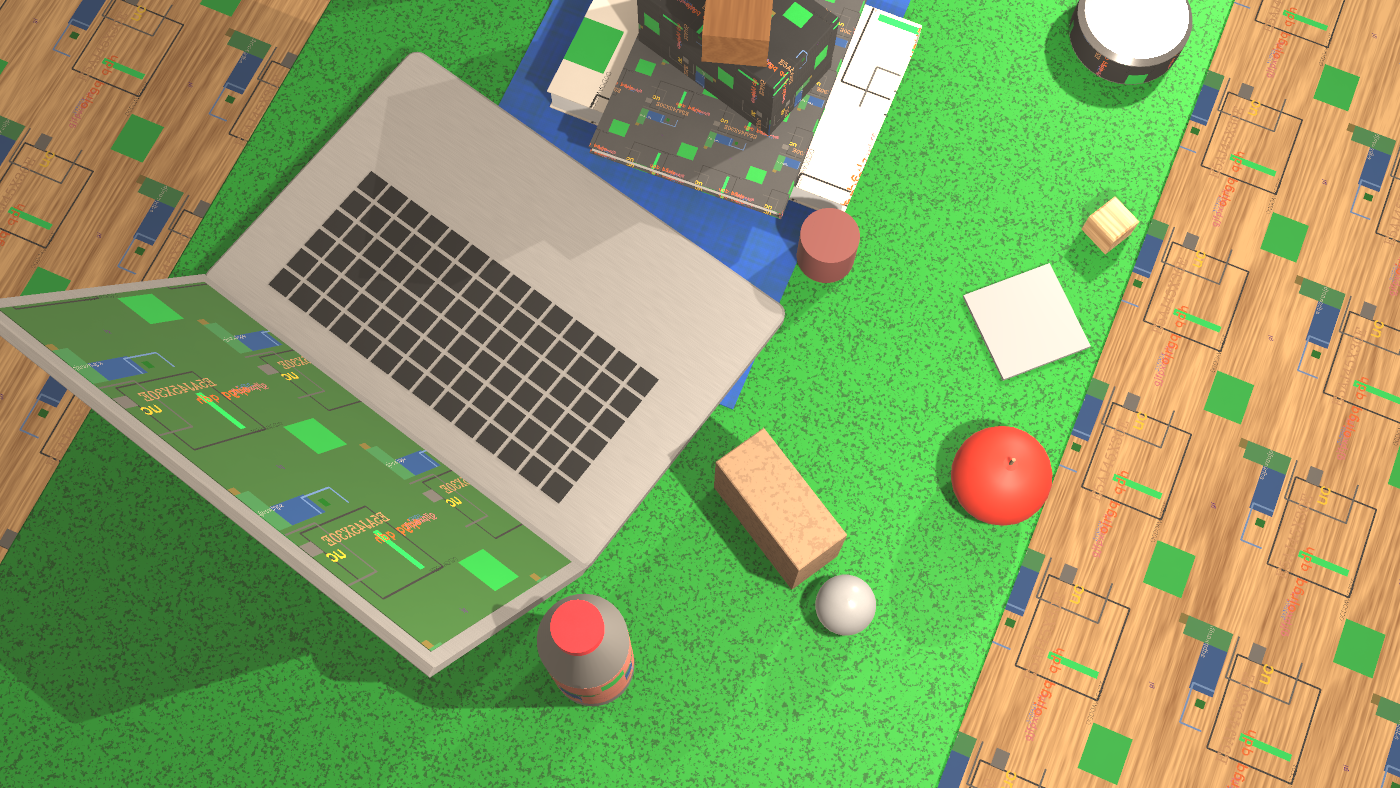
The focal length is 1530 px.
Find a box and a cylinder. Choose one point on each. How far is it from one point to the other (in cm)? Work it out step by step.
Box: at (778, 508), depth ≈ 97.8 cm
Cylinder: at (827, 245), depth ≈ 106.5 cm
Gap across the image ≈ 18.1 cm
Depth gap = 106.5 − 97.8 = 8.7 cm
Straight-line distance = √(gap across the image² + depth gap²) = √(18.1² + 8.7²) = 20.1 cm
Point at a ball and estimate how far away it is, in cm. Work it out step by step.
Location: (845, 605)
Opposite edges: (815, 605), (875, 605)
Size in pixels = 875 − 815 = 60 px
Actual size ≈ 3.9 cm
Depth = focal length × actual size / size in pixels = 1530 × 3.9 / 60 = 99.5 cm
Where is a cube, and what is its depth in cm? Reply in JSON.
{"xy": [1110, 225], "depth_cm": 108.6}
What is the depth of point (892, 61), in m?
1.124
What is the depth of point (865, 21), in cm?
113.4
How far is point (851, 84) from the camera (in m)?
1.118
